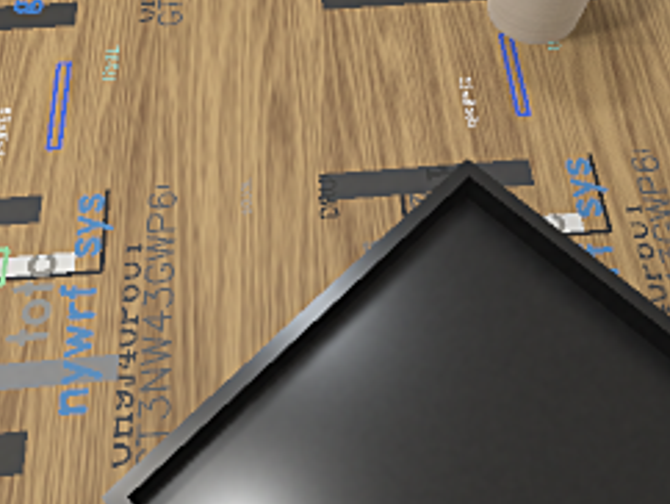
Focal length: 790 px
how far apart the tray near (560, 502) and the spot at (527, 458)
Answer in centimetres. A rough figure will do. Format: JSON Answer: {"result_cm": 2}
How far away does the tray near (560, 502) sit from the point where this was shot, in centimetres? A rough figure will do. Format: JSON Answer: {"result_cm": 29}
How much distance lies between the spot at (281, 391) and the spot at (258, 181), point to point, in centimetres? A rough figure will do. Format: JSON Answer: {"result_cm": 10}
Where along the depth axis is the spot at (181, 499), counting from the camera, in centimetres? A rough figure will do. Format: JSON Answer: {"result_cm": 30}
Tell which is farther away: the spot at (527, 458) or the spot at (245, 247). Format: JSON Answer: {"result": "spot at (245, 247)"}
